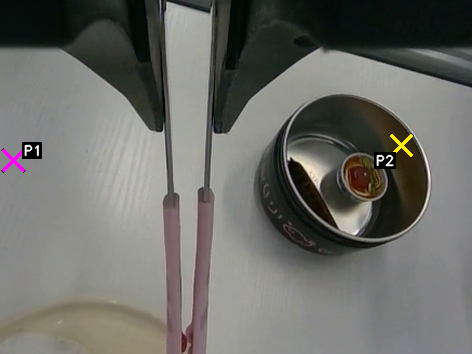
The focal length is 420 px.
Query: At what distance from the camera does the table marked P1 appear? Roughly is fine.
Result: The camera is 33 centimeters from the table marked P1.
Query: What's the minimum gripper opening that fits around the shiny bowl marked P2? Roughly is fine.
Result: Around 12 centimeters across.
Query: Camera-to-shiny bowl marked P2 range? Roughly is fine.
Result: 34 centimeters, roughly.
